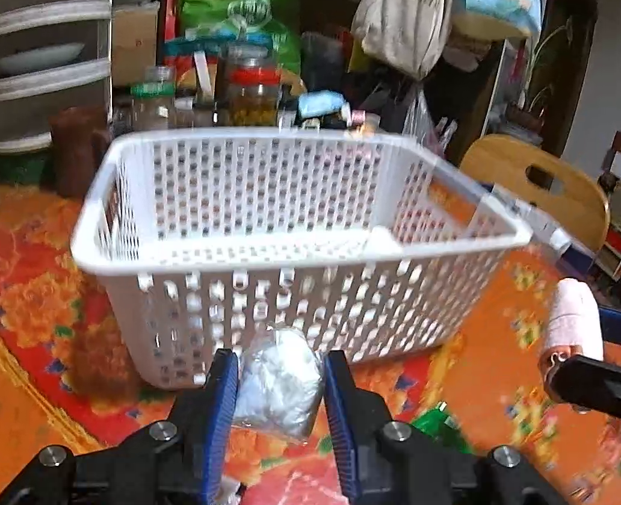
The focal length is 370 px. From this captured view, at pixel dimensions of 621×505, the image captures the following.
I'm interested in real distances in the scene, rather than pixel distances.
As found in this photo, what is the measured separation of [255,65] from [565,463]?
30.67 inches

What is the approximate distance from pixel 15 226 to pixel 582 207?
119.8cm

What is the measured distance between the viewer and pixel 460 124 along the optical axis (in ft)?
4.137

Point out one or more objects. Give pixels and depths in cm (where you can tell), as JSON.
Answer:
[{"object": "crumpled white plastic wad", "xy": [280, 387], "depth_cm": 12.3}, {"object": "white perforated basket", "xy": [289, 245]}, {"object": "towel roll", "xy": [573, 319]}]

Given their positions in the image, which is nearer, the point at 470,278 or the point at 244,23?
the point at 470,278

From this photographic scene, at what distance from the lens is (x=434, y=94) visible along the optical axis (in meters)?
1.178

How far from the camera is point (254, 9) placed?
1072 millimetres

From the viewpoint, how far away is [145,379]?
257 mm

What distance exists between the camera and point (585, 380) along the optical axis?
0.107 metres

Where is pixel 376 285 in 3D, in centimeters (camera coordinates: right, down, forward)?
(4.3, 2.1, 23.7)

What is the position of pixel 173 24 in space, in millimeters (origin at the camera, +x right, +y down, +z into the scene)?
(-455, -800, 1054)

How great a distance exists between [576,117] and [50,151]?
439.0cm

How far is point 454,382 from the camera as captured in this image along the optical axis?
0.321 metres

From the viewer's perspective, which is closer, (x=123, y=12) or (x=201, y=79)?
(x=123, y=12)

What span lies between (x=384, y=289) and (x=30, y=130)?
639mm

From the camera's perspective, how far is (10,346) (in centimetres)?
26.0

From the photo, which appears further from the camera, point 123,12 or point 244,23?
point 244,23

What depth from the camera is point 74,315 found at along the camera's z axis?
31.3 cm
